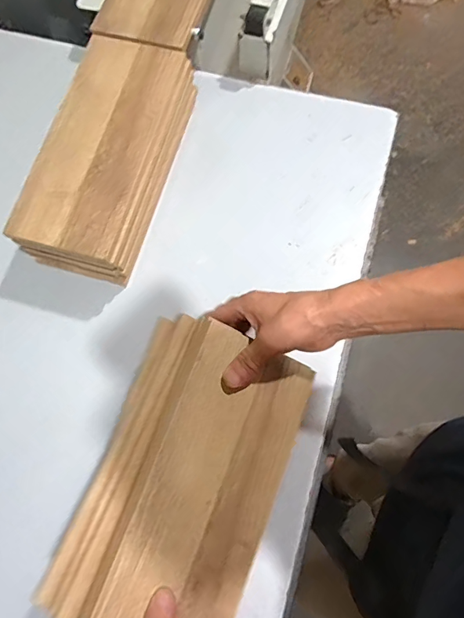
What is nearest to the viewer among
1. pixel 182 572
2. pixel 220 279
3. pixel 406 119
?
pixel 182 572

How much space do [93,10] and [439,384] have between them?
4.682 feet

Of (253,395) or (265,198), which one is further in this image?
(265,198)

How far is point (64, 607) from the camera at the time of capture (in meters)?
0.376

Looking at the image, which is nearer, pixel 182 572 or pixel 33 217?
pixel 182 572

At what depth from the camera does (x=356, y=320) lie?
14.95 inches

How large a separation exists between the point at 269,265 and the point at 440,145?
1.477 meters

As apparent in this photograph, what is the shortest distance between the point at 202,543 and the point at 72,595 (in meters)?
0.125

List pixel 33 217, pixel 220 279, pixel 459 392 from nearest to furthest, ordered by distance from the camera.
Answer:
1. pixel 33 217
2. pixel 220 279
3. pixel 459 392

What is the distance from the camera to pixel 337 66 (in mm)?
1773

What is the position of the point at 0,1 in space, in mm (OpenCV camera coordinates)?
(-420, -558, 794)

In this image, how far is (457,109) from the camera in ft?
5.730

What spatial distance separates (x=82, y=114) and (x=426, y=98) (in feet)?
5.546

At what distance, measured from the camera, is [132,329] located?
57.6cm

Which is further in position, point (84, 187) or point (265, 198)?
point (265, 198)

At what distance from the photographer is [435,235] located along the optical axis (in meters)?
1.591

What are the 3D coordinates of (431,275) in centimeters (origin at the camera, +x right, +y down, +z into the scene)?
(16.8, -2.8, 35.9)

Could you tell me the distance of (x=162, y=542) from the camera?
1.192 ft

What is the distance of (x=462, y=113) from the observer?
1.737 metres

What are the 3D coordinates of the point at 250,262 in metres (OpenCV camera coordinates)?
(0.025, -0.063, 0.585)

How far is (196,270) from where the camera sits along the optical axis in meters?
0.590

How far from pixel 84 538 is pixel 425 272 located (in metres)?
0.390

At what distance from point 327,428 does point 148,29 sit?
1.861ft
